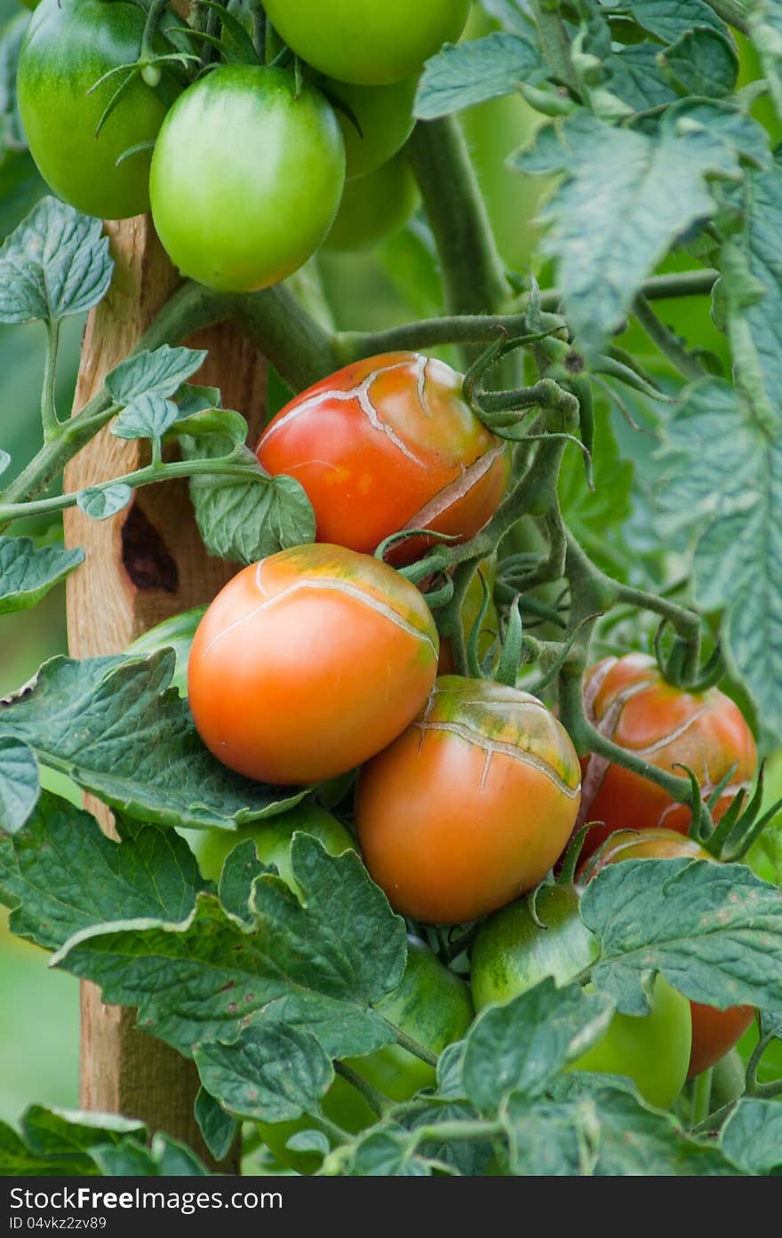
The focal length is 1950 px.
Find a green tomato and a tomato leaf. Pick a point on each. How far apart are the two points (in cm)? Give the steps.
Green tomato: pixel (393, 1064), depth ≈ 48.2 cm
Tomato leaf: pixel (258, 961), depth ≈ 47.0 cm
Gap in the image plane ≈ 4.3 cm
Depth gap = 48.2 − 47.0 = 1.2 cm
Total distance = √(gap in the image plane² + depth gap²) = √(4.3² + 1.2²) = 4.5 cm
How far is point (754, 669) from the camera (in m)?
0.407
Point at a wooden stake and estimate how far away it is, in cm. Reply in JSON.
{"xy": [131, 603], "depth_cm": 56.5}
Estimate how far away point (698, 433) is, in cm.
41.9
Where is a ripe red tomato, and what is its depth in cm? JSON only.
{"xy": [387, 454], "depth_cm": 51.0}
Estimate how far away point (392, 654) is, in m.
0.482
